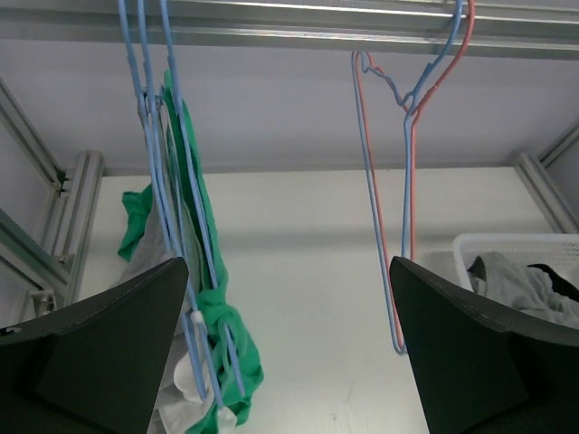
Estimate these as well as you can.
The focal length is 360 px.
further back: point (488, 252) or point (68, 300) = point (488, 252)
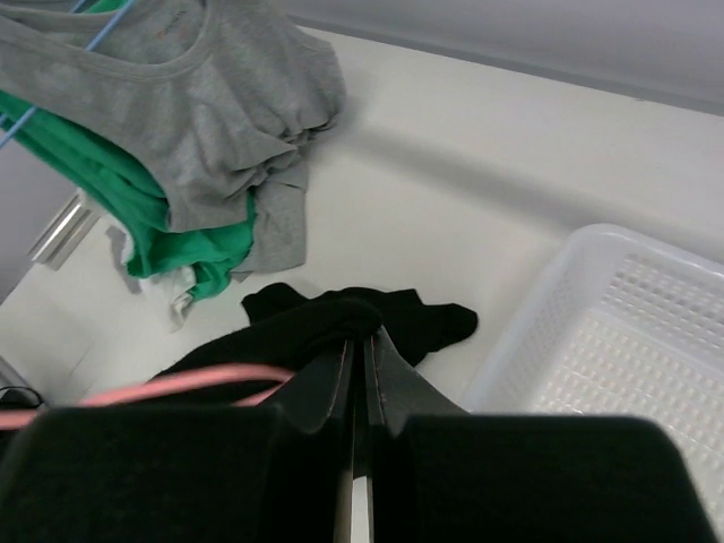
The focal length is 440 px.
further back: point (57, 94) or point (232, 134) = point (232, 134)
